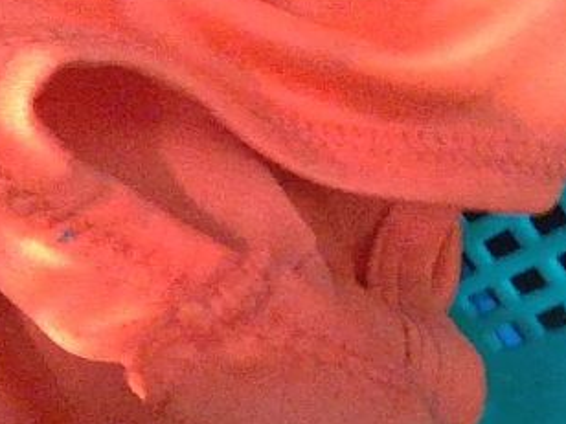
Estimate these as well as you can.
Quick one: depth of the surface at (357, 24) in m?
Answer:
Around 0.127 m
What's farther from the viewpoint: the surface at (535, 202) or the surface at (219, 322)?
Answer:
The surface at (535, 202)
Is the t-shirt at (230, 193) or the surface at (456, 311) the nearer one?
Answer:
The t-shirt at (230, 193)
how far the surface at (219, 322) from the t-shirt at (230, 193)
Use m.
Answer:
Around 0.022 m
please estimate depth for the surface at (46, 54)
Use m.
Answer:
Around 0.084 m
From the camera, how far is the surface at (100, 404) in m?
Answer:
Around 0.102 m
